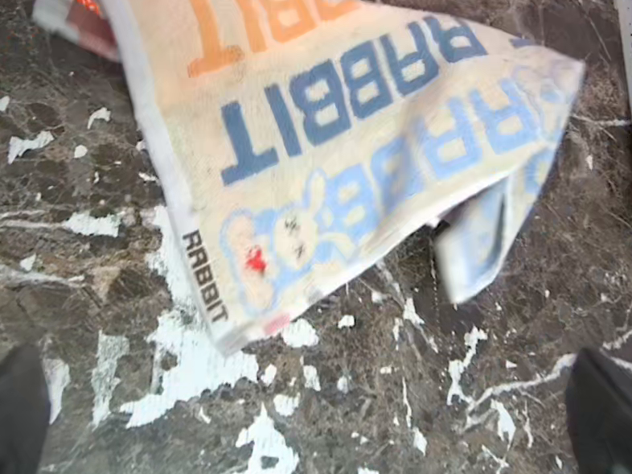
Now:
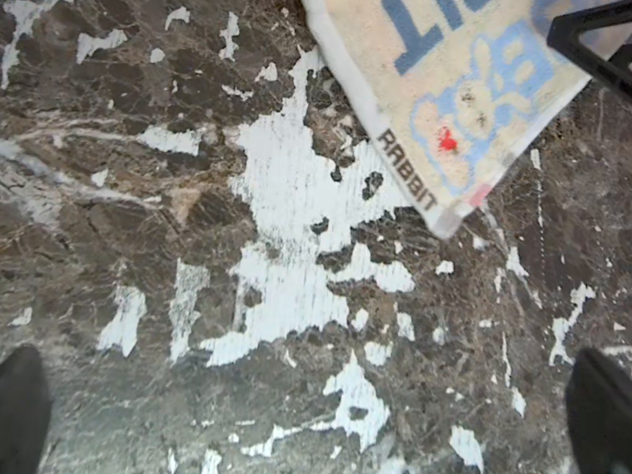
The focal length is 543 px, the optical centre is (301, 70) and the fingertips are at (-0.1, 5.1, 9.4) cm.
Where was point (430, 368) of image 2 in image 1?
[336, 415]
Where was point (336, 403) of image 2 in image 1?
[248, 454]
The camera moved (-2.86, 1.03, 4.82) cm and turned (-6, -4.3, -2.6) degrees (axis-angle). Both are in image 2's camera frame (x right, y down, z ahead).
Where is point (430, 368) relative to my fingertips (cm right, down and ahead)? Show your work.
In image 1: (336, 415)
Lens distortion: small
Without the rotation = (336, 415) rotated by (6, 4.3, 2.6) degrees = (360, 344)
Parallax in x = 360 - 430 = -70 px
Pixels from centre = 360 - 301 = 59 px
Depth = (focal length * move right - pixels from centre * move ahead) / parallax = (543 * (-2.86) - 59 * 4.82) / (-70) = (-1552.98 - 284.38) / (-70) = -1837.36 / (-70) = 26.2 cm
Right of the camera ≈ 6.3 cm
Down from the camera ≈ 13.5 cm
Offset = (right, down, depth) - fingertips = (6.3, 13.5, 26.2) - (-0.1, 5.1, 9.4) = (6.4, 8.4, 16.8) cm
Would closing now pinch that exact spot? no
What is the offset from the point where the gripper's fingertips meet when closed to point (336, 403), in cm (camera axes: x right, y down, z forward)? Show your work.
In image 1: (248, 454)
Lens distortion: small
Without the rotation = (248, 454) rotated by (6, 4.3, 2.6) degrees = (276, 371)
Parallax in x = 276 - 336 = -60 px
Pixels from centre = 276 - 301 = -25 px
Depth = (focal length * move right - pixels from centre * move ahead) / parallax = (543 * (-2.86) - (-25) * 4.82) / (-60) = (-1552.98 - (-120.5)) / (-60) = -1432.48 / (-60) = 23.9 cm
Right of the camera ≈ 1.6 cm
Down from the camera ≈ 13.8 cm
Offset = (right, down, depth) - fingertips = (1.6, 13.8, 23.9) - (-0.1, 5.1, 9.4) = (1.7, 8.7, 14.5) cm
Would closing now pinch that exact spot? no
